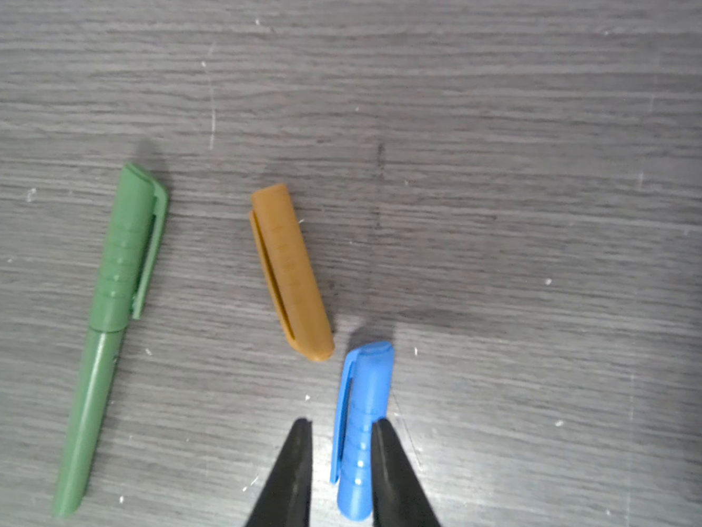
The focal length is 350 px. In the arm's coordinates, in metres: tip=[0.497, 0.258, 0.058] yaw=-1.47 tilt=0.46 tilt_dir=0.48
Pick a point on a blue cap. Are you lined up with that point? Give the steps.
Blue cap: at (364, 389)
Going straight down, the gripper lands at: (353, 392)
Offset right in the image ~ 0.004 m
Offset up in the image ~ 0.002 m
Image right, in the arm's axes = (cos(yaw), sin(yaw)) = (cos(-1.47), sin(-1.47)) = (0.101, -0.995)
Image up, in the arm's axes = (-sin(yaw), cos(yaw)) = (0.995, 0.101)
Move = offset right * image right + offset up * image up = 0.004 * (0.101, -0.995) + 0.002 * (0.995, 0.101) = (0.002, -0.004) m
Target = tip + move = (0.497, 0.258) + (0.002, -0.004) = (0.499, 0.254) m
Distance to move = sqrt(0.002**2 + (-0.004)**2) = 0.004 m
Lined up (within 0.02 m)? 0.004 < 0.02, so yes
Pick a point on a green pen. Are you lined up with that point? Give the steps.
Green pen: at (133, 233)
Going straight down, the gripper lands at: (353, 392)
Offset right in the image ~ -0.079 m
Offset up in the image ~ 0.049 m
Image right, in the arm's axes = (cos(yaw), sin(yaw)) = (cos(-1.47), sin(-1.47)) = (0.101, -0.995)
Image up, in the arm's axes = (-sin(yaw), cos(yaw)) = (0.995, 0.101)
Move = offset right * image right + offset up * image up = -0.079 * (0.101, -0.995) + 0.049 * (0.995, 0.101) = (0.041, 0.084) m
Target = tip + move = (0.497, 0.258) + (0.041, 0.084) = (0.538, 0.342) m
Distance to move = sqrt(0.041**2 + 0.084**2) = 0.093 m
Lined up (within 0.02 m)? 0.093 >= 0.02, so no
